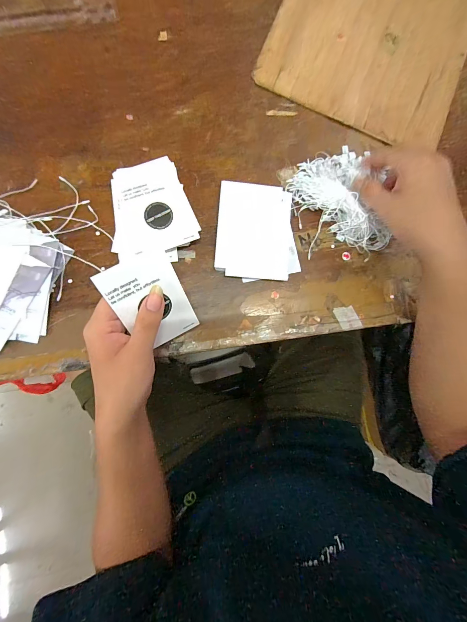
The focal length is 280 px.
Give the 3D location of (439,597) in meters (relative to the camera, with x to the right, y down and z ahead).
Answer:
(0.204, 0.285, 0.283)

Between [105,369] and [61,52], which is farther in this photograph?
[61,52]

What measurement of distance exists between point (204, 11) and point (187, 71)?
82 millimetres

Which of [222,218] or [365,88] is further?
[365,88]

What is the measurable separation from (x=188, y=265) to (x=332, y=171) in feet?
0.645

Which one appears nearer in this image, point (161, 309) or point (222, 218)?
point (161, 309)

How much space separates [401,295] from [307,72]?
0.296m

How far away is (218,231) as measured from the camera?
12.41 inches

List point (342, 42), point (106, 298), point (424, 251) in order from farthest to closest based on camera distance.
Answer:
1. point (342, 42)
2. point (424, 251)
3. point (106, 298)

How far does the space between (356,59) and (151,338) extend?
0.418 meters

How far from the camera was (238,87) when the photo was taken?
0.343m

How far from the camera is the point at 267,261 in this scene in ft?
1.060

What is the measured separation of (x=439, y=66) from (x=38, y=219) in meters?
0.530

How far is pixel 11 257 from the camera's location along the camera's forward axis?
0.907 feet

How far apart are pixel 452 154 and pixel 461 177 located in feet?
0.108

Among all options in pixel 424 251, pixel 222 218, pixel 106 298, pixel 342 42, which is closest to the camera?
pixel 106 298

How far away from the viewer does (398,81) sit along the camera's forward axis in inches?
14.31

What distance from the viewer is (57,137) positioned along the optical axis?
1.036 feet

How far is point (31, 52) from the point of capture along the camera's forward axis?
1.050 feet

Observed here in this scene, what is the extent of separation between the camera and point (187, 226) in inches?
11.93

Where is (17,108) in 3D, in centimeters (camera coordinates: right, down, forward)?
(-23.8, -22.3, 31.3)

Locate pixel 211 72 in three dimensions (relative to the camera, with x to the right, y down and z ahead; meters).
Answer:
(-0.027, -0.286, 0.341)

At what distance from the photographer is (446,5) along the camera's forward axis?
0.381 metres
